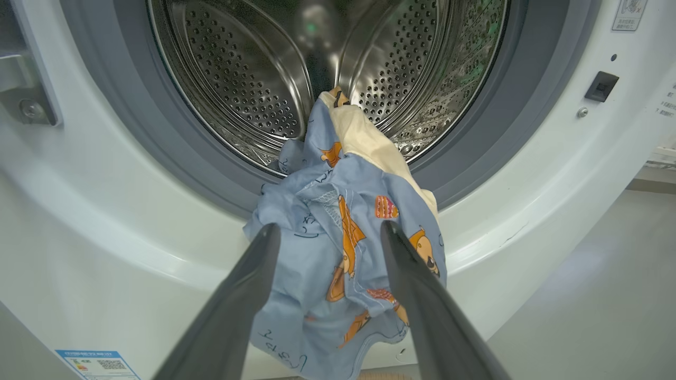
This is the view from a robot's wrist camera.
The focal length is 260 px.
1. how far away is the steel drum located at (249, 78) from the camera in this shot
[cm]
46.4 centimetres.
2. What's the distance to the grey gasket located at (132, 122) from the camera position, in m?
0.159 metres.
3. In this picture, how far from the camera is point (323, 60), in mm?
464 millimetres.
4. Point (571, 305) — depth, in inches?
22.9 inches.
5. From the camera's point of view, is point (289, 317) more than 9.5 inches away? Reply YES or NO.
NO.
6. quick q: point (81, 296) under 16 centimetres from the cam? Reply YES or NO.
NO.
